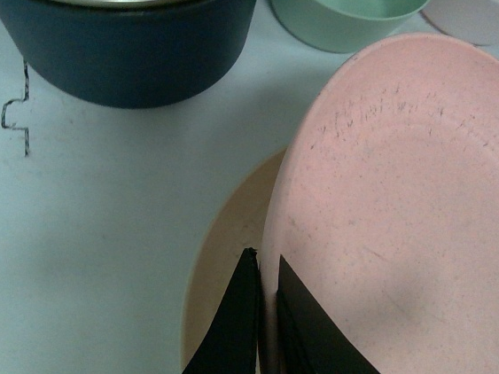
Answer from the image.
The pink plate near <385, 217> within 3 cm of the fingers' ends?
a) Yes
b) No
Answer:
b) No
